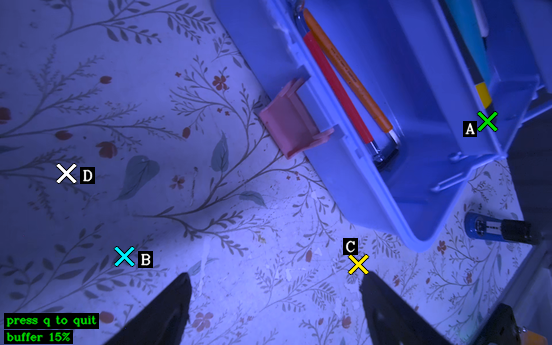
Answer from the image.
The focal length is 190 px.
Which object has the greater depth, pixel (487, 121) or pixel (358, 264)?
pixel (358, 264)
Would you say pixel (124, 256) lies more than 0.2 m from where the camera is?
nope
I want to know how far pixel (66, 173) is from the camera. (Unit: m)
The depth is 0.127 m.
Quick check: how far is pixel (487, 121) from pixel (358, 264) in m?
Somewhere around 0.162 m.
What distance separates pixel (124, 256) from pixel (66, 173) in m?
Approximately 0.063 m.
